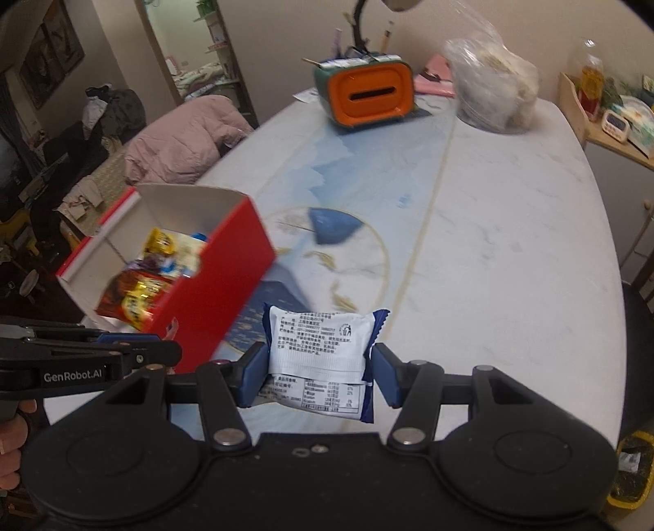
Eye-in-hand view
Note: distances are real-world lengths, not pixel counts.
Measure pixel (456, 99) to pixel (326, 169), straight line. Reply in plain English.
A straight line from pixel (456, 99) to pixel (326, 169) would be 14.3 inches long.
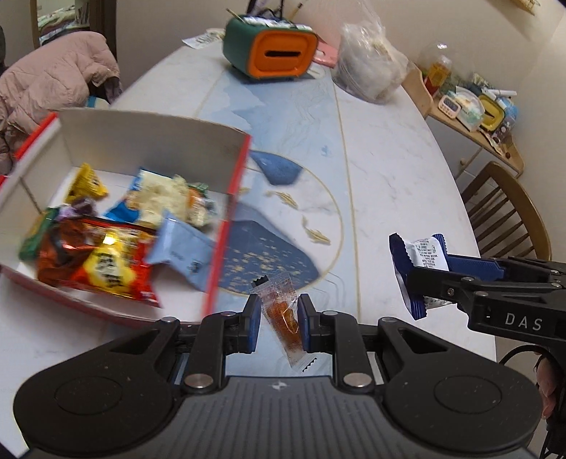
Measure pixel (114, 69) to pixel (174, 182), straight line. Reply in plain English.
A straight line from pixel (114, 69) to pixel (174, 182) would be 35.3 inches long.
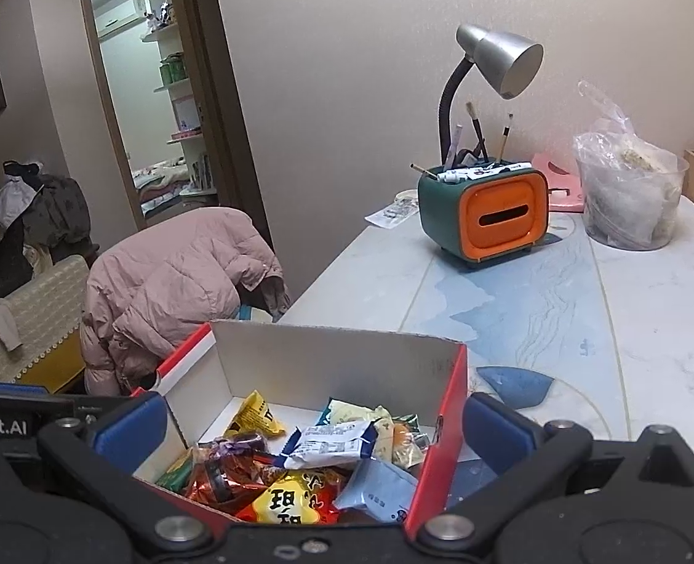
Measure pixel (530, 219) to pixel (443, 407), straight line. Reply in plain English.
A straight line from pixel (530, 219) to pixel (443, 407) would be 20.2 inches long.
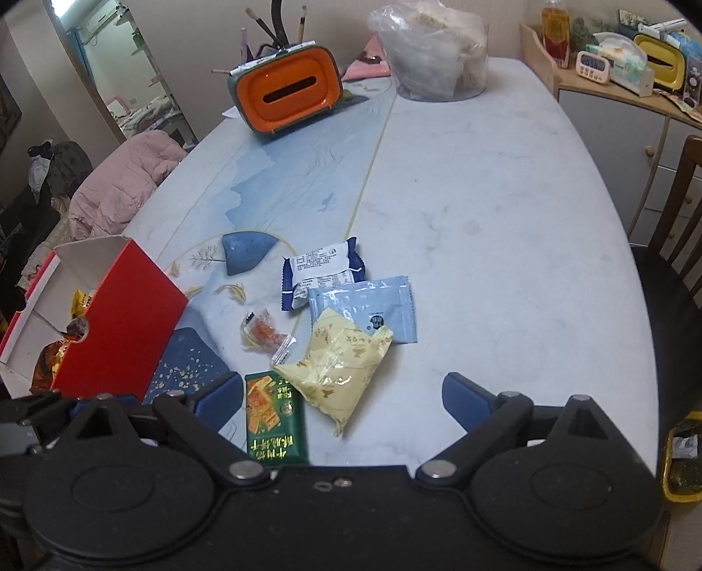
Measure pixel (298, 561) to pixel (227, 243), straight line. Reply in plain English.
A straight line from pixel (298, 561) to pixel (227, 243) would be 15.9 inches long.
